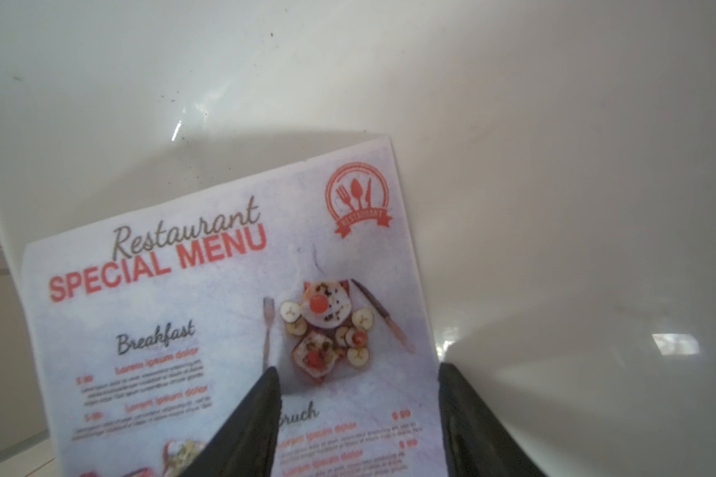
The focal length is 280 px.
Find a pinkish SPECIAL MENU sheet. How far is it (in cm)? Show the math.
Pixel: (243, 277)
Opposite edges: (40, 386), (424, 304)
Apparent size = √((424 − 40)² + (386 − 304)²) = 393 px
True size ≈ 13.9 cm
Depth = focal length × true size / apparent size = 280 × 13.9 / 393 = 9.9 cm
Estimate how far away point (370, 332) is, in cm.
9.1
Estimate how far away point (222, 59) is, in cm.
11.1
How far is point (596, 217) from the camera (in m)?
0.066
